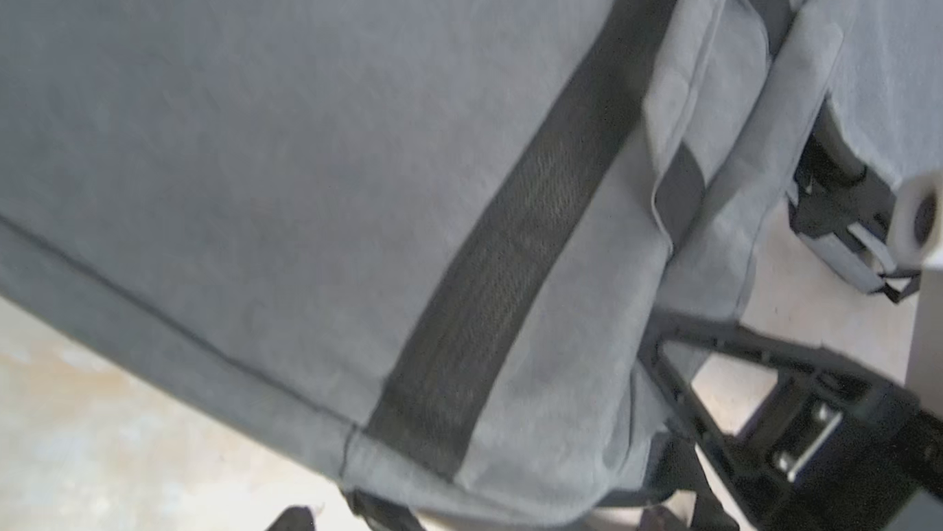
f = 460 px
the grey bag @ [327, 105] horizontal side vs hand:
Left
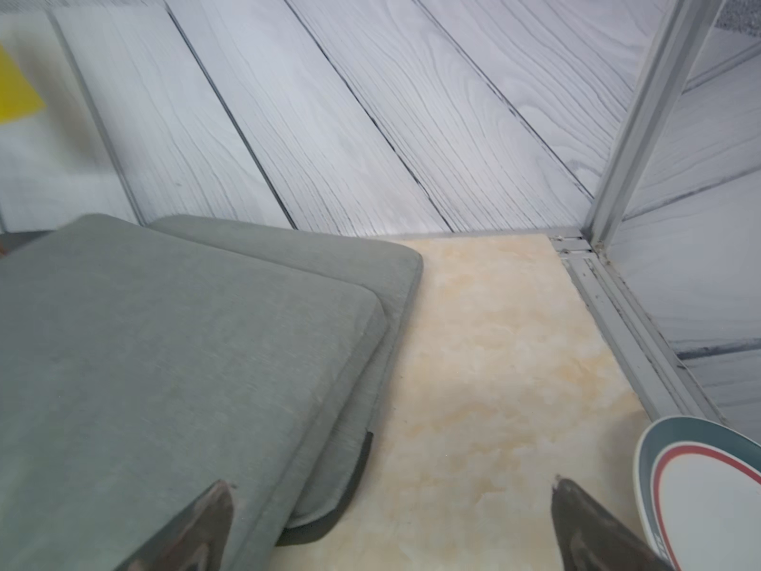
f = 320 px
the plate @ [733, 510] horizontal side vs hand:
Right
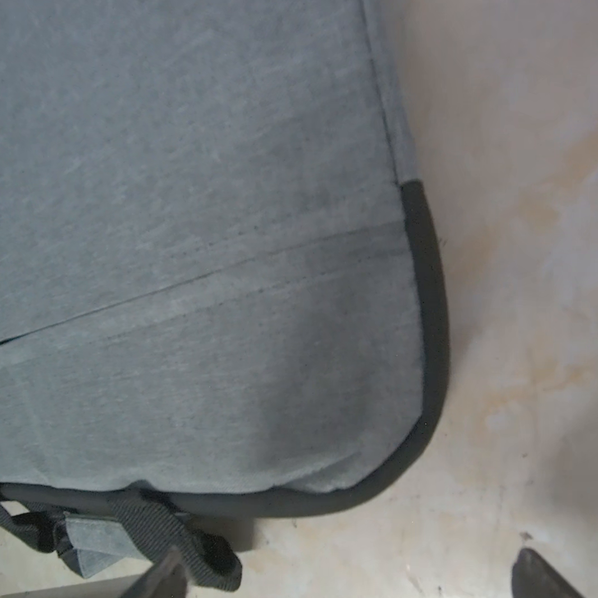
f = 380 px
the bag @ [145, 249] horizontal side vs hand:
Left
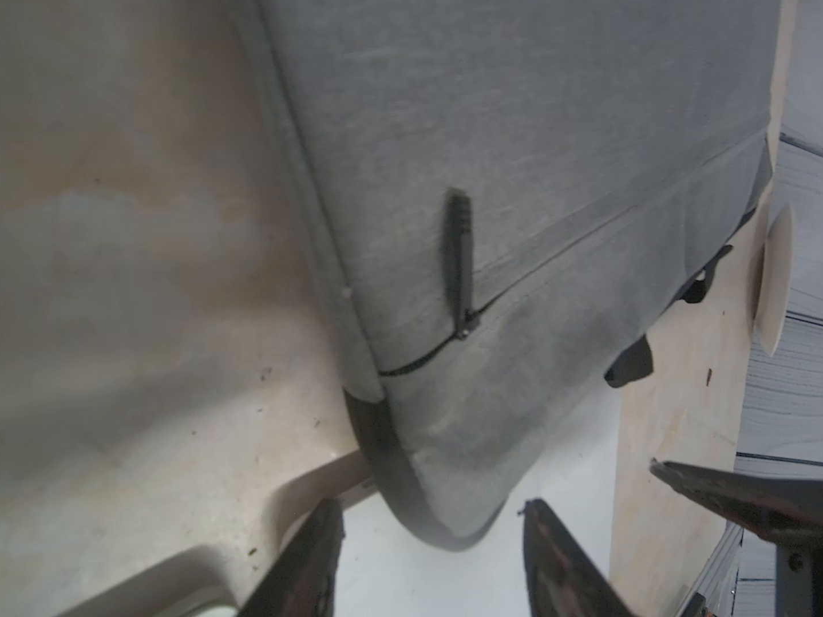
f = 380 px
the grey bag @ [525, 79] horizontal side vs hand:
Right
